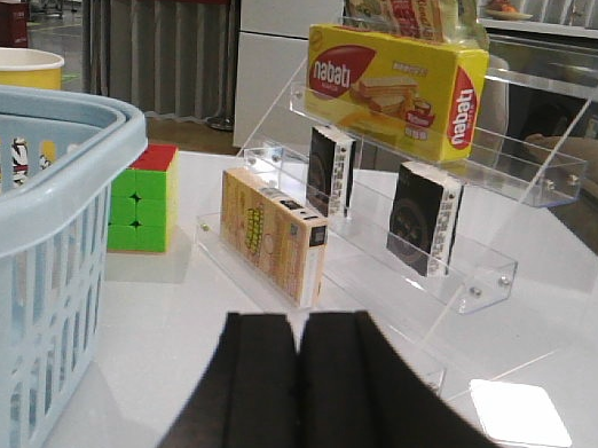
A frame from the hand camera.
The colour cube seen at (141, 198) has a depth from the camera of 55.0 cm.
The tan box seen at (267, 234) lies at roughly 52.3 cm from the camera.
The distance separating the colour cube seen at (141, 198) and the nabati box seen at (394, 84) is roughly 26.4 cm.
The estimated depth of the nabati box seen at (394, 84) from the camera is 48.3 cm.
The distance from the tan box seen at (267, 234) to the surface at (101, 233) is 19.3 cm.
Between the surface at (501, 312) and the surface at (231, 418), the more distant from the lens is the surface at (501, 312).
The surface at (375, 18) appears at a camera distance of 54.9 cm.
From the viewpoint of this photo, the surface at (537, 329) is 52.7 cm away.
